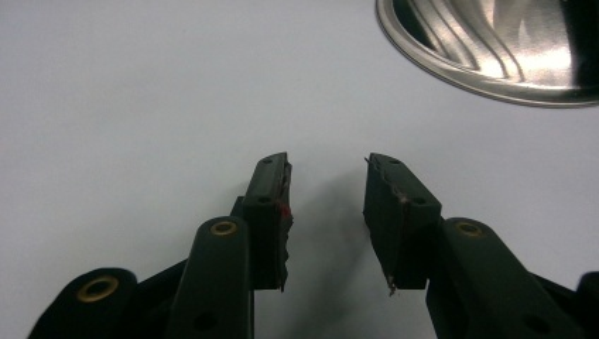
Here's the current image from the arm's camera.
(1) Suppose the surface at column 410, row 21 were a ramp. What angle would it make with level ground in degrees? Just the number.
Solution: 1
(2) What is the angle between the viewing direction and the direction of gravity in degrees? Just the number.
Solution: 31
